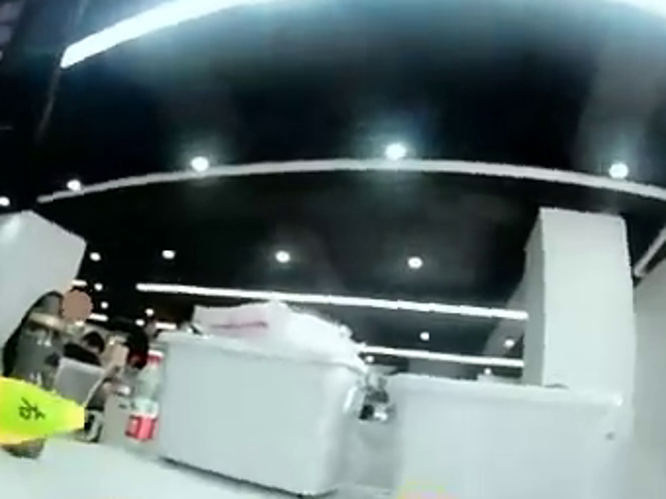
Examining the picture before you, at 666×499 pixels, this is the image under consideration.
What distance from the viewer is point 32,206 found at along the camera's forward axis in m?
4.540

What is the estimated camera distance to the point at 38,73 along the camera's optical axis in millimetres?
576

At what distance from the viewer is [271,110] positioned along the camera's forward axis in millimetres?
3063

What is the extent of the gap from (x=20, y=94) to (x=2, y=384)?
725 mm

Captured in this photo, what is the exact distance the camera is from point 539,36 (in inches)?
79.87

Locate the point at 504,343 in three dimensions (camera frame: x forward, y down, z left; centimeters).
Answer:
(514.8, 116.5, -233.9)

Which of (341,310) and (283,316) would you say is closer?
(283,316)

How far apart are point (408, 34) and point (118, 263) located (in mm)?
4975

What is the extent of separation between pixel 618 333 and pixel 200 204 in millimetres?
4129

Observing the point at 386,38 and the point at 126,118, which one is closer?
the point at 386,38

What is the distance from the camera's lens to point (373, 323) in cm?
554.4

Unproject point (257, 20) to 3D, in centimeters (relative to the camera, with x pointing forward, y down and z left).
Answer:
(233.7, -148.5, 41.0)

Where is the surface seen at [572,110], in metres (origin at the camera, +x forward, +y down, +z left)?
(2.412, -1.006, -1.677)

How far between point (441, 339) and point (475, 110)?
11.346 feet

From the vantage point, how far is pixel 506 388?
57.6 cm

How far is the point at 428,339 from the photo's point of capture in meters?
5.390

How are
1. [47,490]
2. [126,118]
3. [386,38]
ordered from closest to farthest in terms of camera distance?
[47,490], [386,38], [126,118]

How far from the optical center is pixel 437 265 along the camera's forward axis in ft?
15.238

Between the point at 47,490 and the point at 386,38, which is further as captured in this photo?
the point at 386,38

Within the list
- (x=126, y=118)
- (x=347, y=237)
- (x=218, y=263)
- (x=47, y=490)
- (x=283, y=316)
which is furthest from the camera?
(x=218, y=263)

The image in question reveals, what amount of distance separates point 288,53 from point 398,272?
3.035 meters

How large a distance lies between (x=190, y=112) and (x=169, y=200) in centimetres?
152.5

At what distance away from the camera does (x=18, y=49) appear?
0.570 meters
